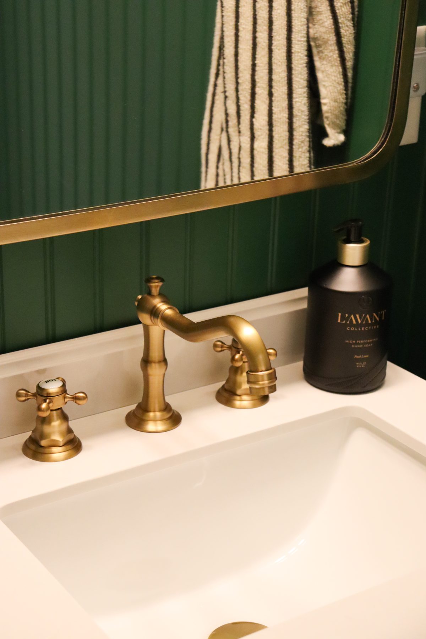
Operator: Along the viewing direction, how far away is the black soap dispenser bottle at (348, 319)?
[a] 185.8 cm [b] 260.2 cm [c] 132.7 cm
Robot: [c] 132.7 cm
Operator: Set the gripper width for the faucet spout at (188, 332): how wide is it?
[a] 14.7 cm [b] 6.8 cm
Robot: [a] 14.7 cm
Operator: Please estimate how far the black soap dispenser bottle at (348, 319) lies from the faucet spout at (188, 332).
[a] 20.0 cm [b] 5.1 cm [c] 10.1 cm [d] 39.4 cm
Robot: [a] 20.0 cm
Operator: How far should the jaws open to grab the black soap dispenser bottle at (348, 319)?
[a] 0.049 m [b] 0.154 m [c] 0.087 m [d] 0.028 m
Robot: [c] 0.087 m
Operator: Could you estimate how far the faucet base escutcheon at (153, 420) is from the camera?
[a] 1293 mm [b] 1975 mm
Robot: [a] 1293 mm
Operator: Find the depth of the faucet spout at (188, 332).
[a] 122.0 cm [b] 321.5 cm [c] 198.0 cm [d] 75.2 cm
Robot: [a] 122.0 cm
